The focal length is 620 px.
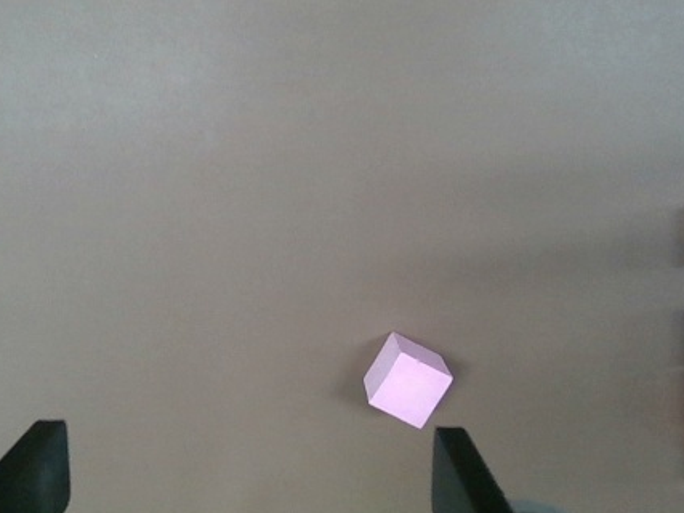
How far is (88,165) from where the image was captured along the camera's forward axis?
0.620 m

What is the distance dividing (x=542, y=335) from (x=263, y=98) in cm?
38.7

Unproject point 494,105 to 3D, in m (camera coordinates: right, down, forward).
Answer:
(0.152, -0.152, 0.629)

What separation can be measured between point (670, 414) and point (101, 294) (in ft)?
2.080

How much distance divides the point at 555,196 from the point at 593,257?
7.8 cm

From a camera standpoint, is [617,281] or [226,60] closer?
[226,60]

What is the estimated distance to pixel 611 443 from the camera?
0.721 meters

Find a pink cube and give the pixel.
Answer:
(409, 380)

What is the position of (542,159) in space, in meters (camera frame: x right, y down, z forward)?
(0.202, -0.099, 0.644)

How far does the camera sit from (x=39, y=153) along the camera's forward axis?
614mm

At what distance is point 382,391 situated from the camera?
62.2cm

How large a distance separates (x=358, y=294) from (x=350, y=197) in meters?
0.103

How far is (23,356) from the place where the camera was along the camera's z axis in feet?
2.174

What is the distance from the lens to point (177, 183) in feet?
2.067

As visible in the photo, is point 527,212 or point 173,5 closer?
point 173,5

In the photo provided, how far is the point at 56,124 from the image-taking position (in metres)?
0.608

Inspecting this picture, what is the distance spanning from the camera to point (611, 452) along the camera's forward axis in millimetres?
724
